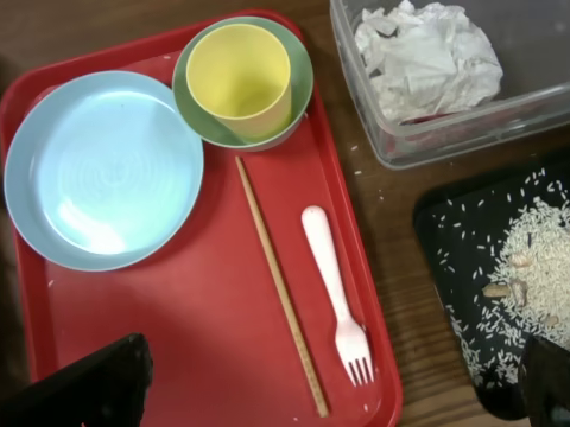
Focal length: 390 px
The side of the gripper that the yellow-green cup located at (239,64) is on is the left.
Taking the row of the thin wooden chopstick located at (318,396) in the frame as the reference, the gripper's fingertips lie above it.
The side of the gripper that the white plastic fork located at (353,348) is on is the right.
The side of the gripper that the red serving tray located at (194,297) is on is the left.
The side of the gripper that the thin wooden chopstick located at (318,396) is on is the left.
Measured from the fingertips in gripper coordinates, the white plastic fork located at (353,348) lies 1.4cm right, 16.4cm down and 17.2cm forward.
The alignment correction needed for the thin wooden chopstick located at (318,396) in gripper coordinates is 1.4cm left and 20.2cm down.
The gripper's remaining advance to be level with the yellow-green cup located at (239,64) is 24.4cm.
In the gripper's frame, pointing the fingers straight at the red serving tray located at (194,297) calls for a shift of 12.6cm left and 13.9cm down.
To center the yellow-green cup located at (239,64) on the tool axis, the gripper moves 7.5cm left and 5.2cm up.
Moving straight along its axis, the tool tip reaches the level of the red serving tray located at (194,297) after 20.6cm.
